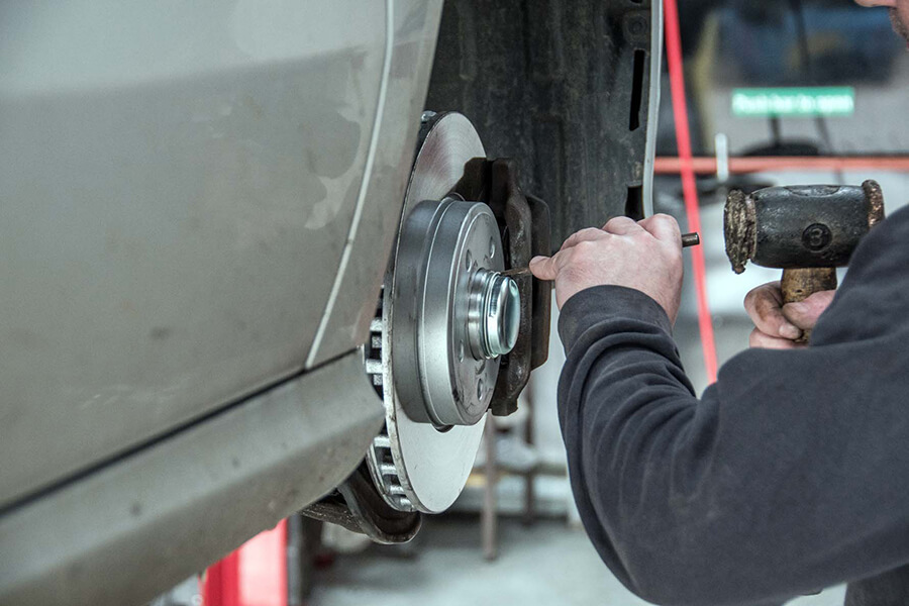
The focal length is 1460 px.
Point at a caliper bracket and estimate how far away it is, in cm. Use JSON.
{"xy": [517, 255], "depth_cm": 112.9}
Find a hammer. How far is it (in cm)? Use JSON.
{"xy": [800, 231], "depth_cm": 101.1}
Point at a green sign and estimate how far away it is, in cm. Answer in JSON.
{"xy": [794, 102], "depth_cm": 322.7}
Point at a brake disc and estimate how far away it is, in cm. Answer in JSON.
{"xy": [439, 327], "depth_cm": 102.5}
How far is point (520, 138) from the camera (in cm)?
133.7
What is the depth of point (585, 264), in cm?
97.4
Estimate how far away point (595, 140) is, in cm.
132.6
